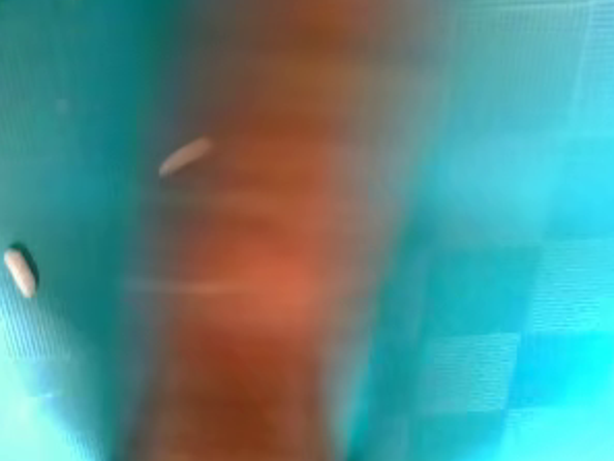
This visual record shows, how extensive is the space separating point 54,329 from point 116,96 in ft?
0.10

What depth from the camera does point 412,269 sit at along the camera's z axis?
0.254ft

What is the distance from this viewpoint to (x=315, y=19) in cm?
6.4

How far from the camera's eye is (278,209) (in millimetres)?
71

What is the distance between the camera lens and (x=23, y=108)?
6.5 centimetres

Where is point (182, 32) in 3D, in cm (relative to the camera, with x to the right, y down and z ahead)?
(-1.2, -1.9, 6.4)

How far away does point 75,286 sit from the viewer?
74 millimetres

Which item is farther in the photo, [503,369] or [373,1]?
[503,369]

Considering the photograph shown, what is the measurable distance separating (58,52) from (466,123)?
4.1cm

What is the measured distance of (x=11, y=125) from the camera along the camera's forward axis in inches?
2.56

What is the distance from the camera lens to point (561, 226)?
7.7 cm

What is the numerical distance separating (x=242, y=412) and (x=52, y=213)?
32mm

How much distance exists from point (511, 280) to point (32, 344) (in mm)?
56

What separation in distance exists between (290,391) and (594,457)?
0.148 feet

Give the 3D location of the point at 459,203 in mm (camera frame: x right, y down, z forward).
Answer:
(16, -3, 75)

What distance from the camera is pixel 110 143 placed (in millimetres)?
67

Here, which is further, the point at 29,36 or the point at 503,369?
the point at 503,369

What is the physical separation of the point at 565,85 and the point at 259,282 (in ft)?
0.12

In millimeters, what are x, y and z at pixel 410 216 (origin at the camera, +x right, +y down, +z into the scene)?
(11, -1, 74)

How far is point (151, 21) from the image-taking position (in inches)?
2.48
